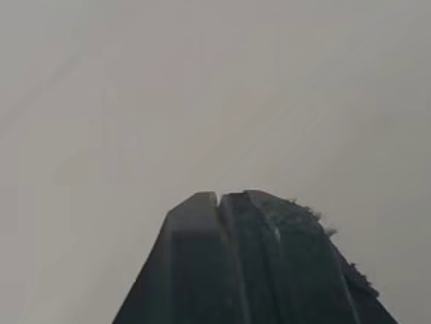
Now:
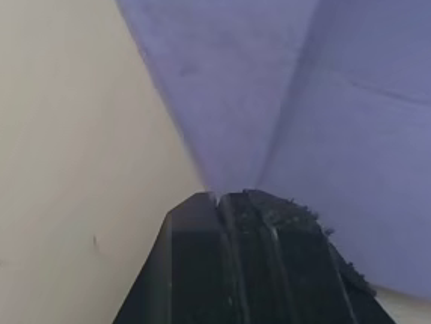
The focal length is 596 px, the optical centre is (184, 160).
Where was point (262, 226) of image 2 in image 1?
on the gripper
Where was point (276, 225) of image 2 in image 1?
on the gripper
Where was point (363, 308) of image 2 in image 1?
on the gripper
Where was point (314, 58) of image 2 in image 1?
out of view
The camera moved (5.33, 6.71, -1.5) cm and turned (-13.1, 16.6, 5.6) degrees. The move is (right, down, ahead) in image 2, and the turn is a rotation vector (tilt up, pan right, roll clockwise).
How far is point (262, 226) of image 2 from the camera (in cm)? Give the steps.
Match in image 1: it moves with the camera, so can't triangulate
Depth by eye ≈ 7.2 cm
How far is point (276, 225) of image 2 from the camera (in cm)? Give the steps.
Match in image 1: it moves with the camera, so can't triangulate
Depth by eye ≈ 7.3 cm
